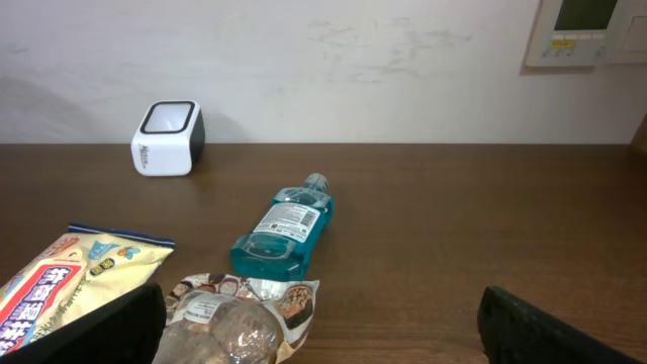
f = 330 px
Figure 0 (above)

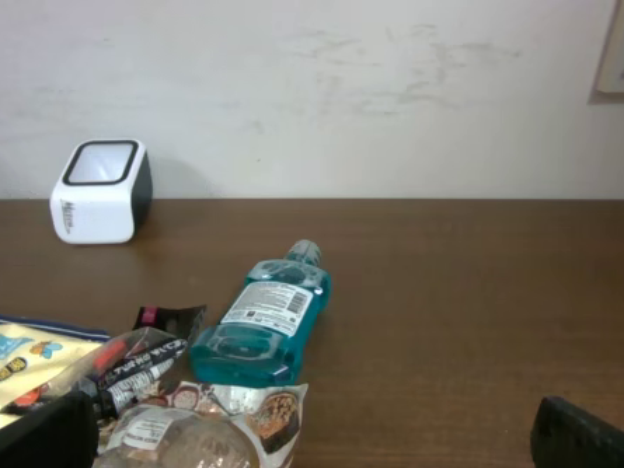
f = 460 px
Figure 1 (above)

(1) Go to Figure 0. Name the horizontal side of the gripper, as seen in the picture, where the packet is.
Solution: left
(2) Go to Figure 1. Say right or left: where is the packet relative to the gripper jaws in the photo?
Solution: left
